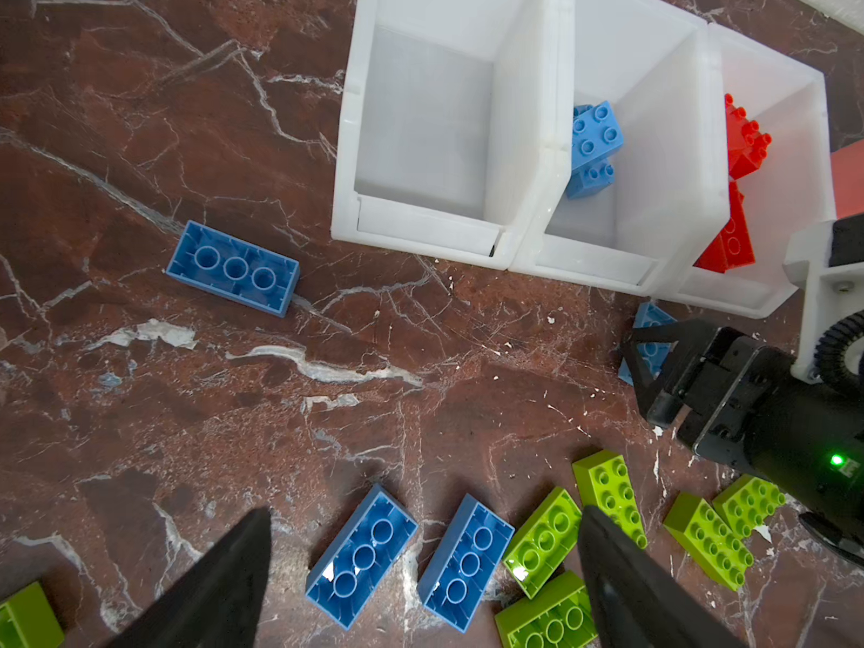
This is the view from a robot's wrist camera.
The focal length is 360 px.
Query: Taking the gripper as zero, is the blue brick at 218,264's sideways error toward the camera's right or left?
Result: left
Query: To push the blue brick at 218,264 off the nearer of the photo's left and right edges, which side of it do I poke, right or left?
Result: right
